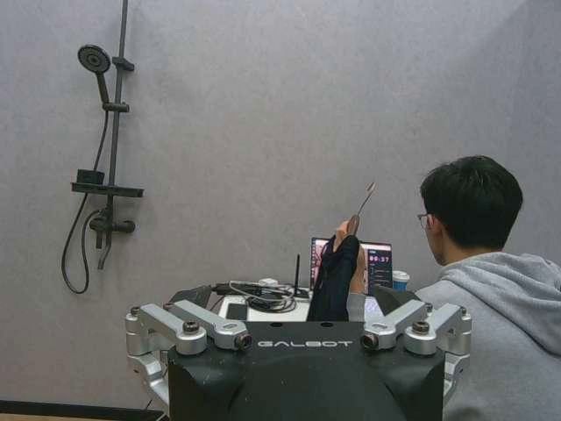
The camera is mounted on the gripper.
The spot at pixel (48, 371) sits 145 centimetres from the camera.
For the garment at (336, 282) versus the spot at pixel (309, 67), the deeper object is the spot at pixel (309, 67).
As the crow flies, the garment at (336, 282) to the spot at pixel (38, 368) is 160 centimetres.
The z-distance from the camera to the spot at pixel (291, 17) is 143 centimetres.
